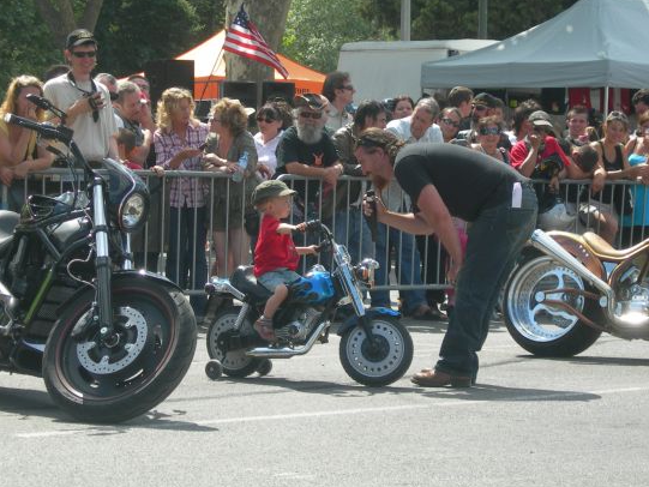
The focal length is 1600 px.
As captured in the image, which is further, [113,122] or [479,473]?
[113,122]

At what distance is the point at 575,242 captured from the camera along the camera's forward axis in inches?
446

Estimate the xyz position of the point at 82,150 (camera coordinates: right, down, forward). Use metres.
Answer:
(-1.73, -0.66, 11.40)

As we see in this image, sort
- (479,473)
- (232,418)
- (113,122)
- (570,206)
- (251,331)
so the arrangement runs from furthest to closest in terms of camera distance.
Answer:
(570,206)
(113,122)
(251,331)
(232,418)
(479,473)

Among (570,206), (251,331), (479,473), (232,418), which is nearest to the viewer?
(479,473)

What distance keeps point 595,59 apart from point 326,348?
9.42 m

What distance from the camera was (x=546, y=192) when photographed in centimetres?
1416

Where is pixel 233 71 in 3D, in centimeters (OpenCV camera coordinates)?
(-126, -239, 2217)

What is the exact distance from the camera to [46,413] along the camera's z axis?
8141 mm

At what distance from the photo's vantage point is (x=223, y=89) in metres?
18.5

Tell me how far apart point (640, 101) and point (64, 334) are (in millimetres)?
10956

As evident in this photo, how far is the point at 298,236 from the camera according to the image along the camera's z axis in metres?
13.0

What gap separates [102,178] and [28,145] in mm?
3641

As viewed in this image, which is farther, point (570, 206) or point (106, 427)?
point (570, 206)

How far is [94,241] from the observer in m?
7.89

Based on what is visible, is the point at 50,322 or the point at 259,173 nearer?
the point at 50,322

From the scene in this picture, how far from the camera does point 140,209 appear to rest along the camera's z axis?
26.3 ft

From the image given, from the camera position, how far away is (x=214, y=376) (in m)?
9.59

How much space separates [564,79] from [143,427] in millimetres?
13480

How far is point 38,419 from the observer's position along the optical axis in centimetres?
792

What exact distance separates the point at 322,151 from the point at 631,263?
301 cm

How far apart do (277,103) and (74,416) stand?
277 inches

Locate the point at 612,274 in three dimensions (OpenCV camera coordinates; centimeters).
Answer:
(200, 21, 1110)
